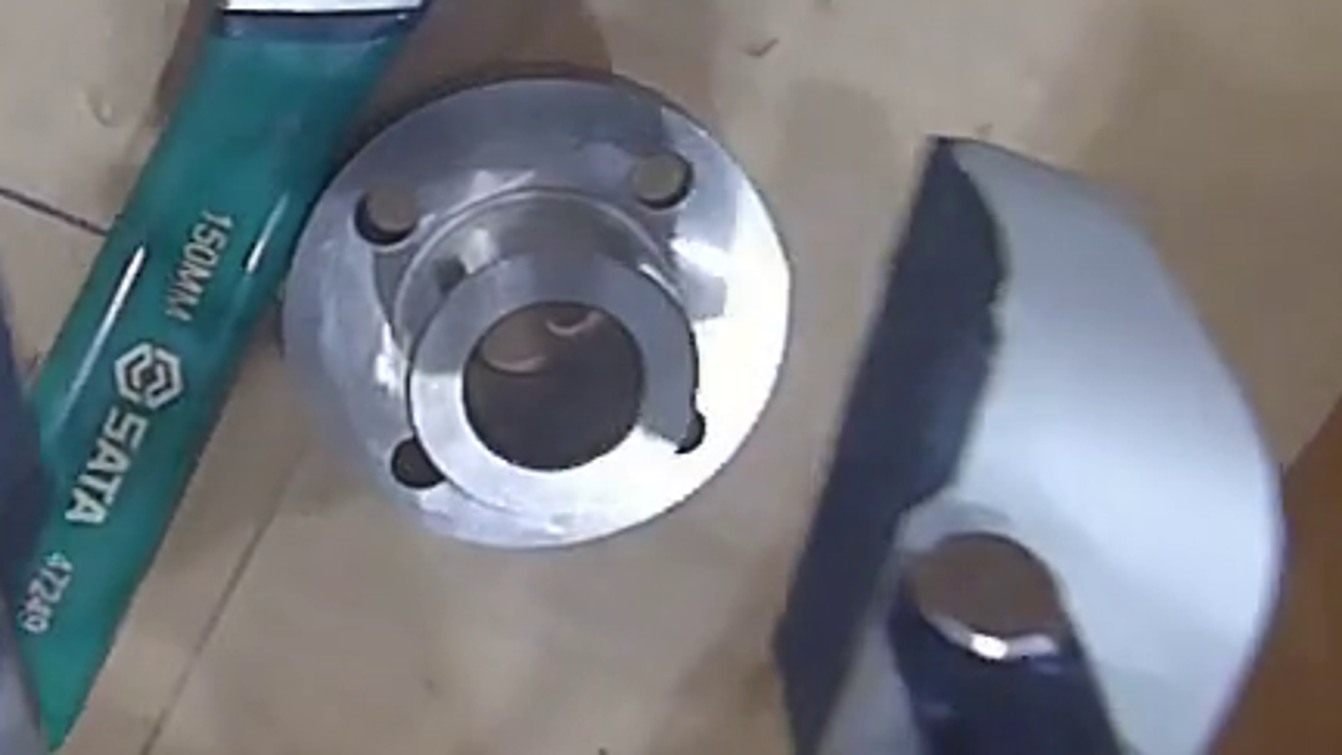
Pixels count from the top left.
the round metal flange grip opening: 5.2 cm
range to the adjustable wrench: 15.6 cm
